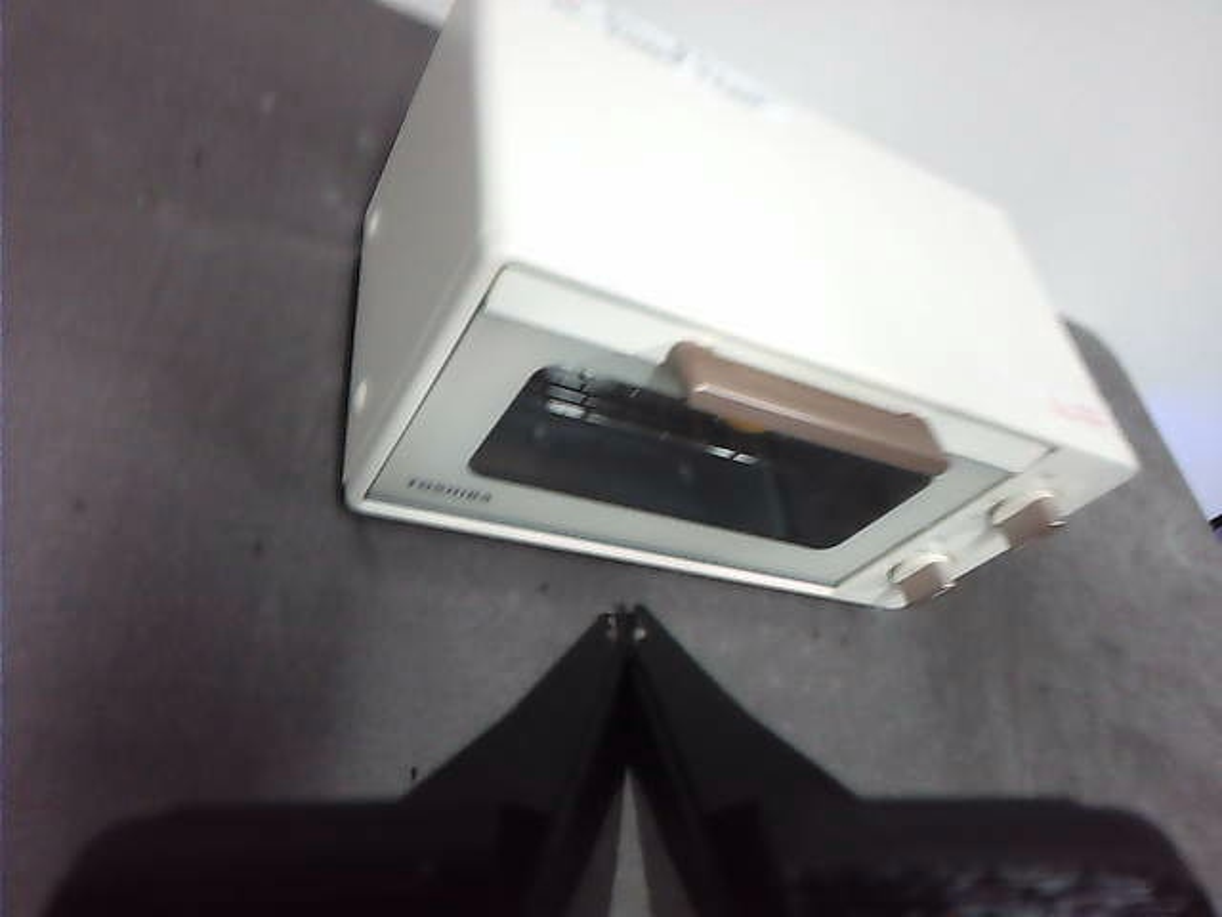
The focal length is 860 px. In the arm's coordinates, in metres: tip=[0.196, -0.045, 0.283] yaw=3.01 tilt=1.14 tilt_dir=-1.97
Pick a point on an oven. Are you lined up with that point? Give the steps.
Oven: at (728, 365)
Where the gripper would land if lowered straight down: below the picture
Gap right in the picture ≈ 0.091 m
Gap up in the picture ≈ 0.183 m
Picture right, in the arm's axes = (cos(yaw), sin(yaw)) = (cos(3.01), sin(3.01)) = (-0.991, 0.131)
Picture up, in the arm's axes = (-sin(yaw), cos(yaw)) = (-0.131, -0.991)
Move = gap right * picture right + gap up * picture up = 0.091 * (-0.991, 0.131) + 0.183 * (-0.131, -0.991) = (-0.114, -0.169) m
New position = tip + move = (0.196, -0.045) + (-0.114, -0.169) = (0.082, -0.214) m
Distance to move = sqrt((-0.114)^2 + (-0.169)^2) = 0.204 m
Lined up (within 0.02 m)? 0.204 >= 0.02, so no
